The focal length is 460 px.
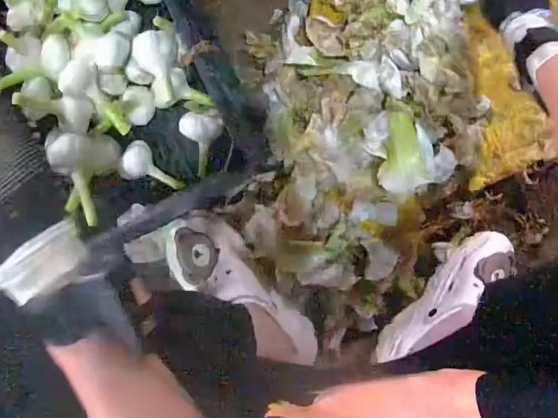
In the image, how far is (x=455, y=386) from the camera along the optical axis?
25.7 centimetres

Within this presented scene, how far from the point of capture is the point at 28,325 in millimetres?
261

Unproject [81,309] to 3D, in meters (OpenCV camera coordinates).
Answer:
(-0.125, 0.066, 0.268)

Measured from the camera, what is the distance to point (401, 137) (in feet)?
1.731

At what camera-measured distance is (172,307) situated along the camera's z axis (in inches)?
19.90

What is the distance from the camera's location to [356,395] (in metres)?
0.289

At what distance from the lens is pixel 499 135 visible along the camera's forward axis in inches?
24.33

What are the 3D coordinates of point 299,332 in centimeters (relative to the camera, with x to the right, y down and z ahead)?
(2.9, 17.1, 61.7)

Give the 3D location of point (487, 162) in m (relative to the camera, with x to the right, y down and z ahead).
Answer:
(0.307, -0.063, 0.623)

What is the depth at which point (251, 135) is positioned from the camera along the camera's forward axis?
1.970 ft

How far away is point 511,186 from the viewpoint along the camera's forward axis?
0.646m

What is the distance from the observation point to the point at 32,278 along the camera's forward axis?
25.4 centimetres
